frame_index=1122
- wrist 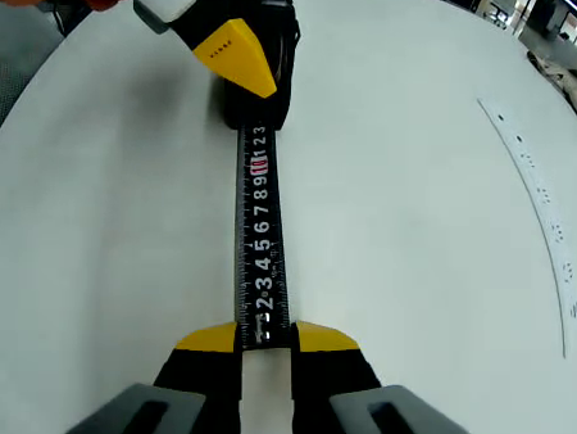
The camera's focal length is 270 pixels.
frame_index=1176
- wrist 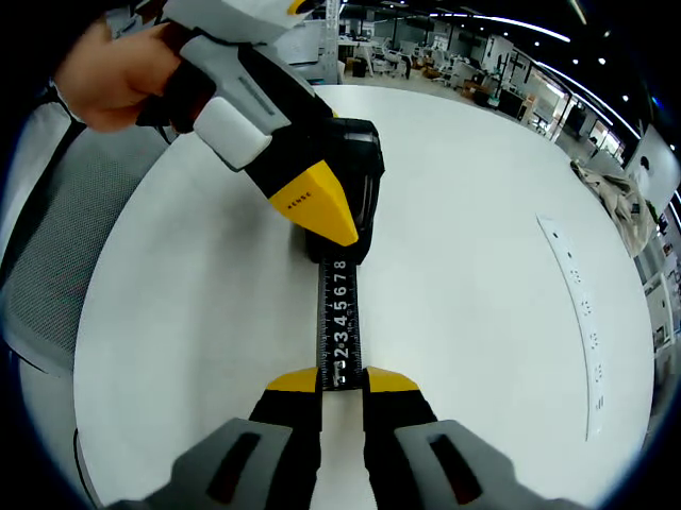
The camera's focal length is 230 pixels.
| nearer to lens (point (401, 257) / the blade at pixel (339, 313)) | the blade at pixel (339, 313) |
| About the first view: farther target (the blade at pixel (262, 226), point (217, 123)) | point (217, 123) |
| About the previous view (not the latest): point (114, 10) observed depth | 29.2 centimeters |
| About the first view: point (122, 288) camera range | 13.0 centimeters |
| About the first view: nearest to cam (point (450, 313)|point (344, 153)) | point (450, 313) |
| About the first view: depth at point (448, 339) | 13.4 centimeters |
